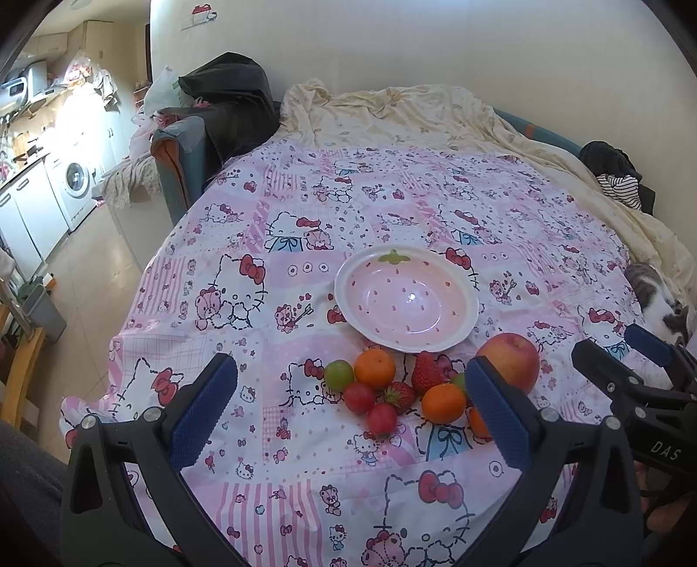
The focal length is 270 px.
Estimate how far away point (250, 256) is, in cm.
36.6
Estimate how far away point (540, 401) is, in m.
0.231
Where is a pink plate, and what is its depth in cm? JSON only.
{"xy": [410, 300], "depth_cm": 37.3}
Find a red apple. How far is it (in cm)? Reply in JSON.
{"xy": [512, 353], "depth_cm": 23.3}
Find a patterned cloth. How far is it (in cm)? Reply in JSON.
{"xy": [240, 280], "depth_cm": 35.1}
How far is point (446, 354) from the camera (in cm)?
30.2
